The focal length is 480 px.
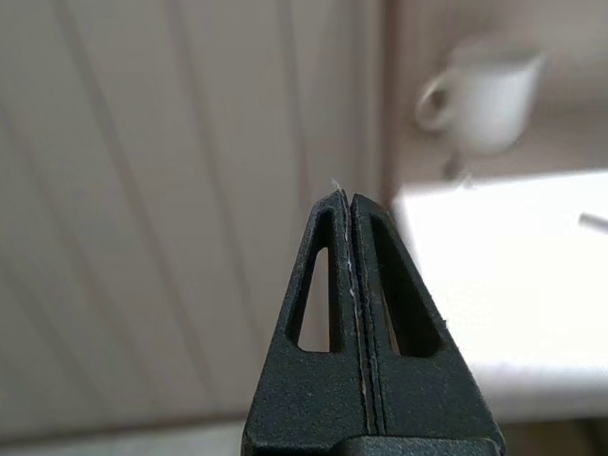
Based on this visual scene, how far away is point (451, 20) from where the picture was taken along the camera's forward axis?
530 millimetres

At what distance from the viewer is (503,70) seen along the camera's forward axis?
18.92 inches

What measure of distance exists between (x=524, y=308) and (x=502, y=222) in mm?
99

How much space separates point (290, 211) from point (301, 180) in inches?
2.48

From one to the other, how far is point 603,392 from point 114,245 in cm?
66.8

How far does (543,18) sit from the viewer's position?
20.59 inches

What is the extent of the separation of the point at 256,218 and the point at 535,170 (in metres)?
0.40

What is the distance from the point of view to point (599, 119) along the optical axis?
0.54 m

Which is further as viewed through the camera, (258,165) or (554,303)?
(258,165)

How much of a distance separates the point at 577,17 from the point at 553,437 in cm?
86.6

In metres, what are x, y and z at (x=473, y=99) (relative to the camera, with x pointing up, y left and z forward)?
(0.136, -0.180, 0.501)

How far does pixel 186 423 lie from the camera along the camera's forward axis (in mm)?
1151

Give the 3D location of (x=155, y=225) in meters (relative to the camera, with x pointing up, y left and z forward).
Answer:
(0.005, 0.228, 0.737)

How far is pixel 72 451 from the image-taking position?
113.0 centimetres

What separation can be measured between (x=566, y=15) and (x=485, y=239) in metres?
0.28

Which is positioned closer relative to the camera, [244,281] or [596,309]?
[596,309]

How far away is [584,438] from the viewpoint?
995mm

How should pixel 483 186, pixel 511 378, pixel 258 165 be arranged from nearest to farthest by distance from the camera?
pixel 511 378 → pixel 483 186 → pixel 258 165

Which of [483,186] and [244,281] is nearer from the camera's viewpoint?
[483,186]

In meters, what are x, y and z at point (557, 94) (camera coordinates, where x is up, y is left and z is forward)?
(0.163, -0.309, 0.574)

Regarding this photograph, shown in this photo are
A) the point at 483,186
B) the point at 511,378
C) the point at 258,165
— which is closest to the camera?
the point at 511,378

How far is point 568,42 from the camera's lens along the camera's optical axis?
540mm

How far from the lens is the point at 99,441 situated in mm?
1135
